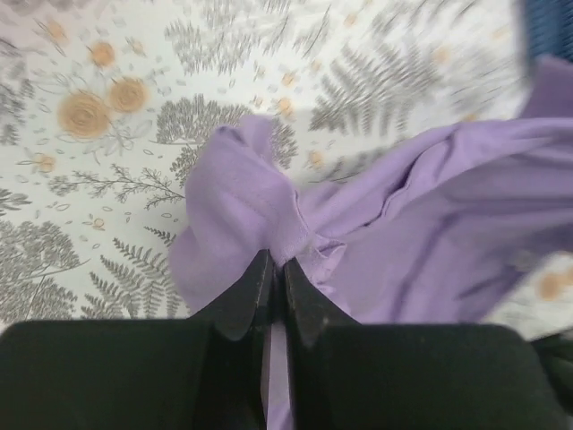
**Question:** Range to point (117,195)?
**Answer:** 31.2 cm.

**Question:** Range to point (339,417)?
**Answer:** 2.8 cm.

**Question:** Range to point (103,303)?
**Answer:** 31.9 cm.

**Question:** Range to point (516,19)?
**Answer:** 38.8 cm.

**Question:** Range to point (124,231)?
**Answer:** 31.7 cm.

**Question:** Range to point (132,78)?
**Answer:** 30.5 cm.

